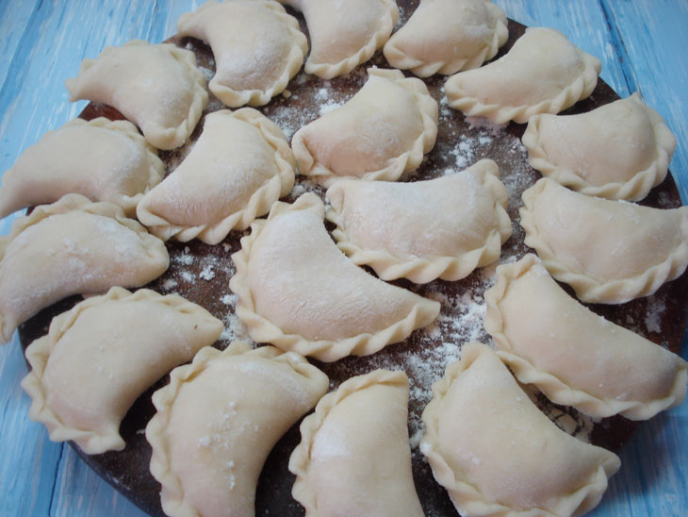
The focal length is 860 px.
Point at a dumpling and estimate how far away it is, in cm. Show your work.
Location: (318, 290)
Opposite edges: (242, 248), (406, 337)
Size in the image = √((406 − 242)² + (337 − 248)²) = 187 px
Real size ≈ 7.3 cm
Distance from the camera = focal length × real size ÷ size in the image = 860 × 7.3 ÷ 187 = 33.6 cm
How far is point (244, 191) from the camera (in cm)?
36.6
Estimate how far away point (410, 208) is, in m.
0.351
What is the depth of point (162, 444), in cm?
31.1
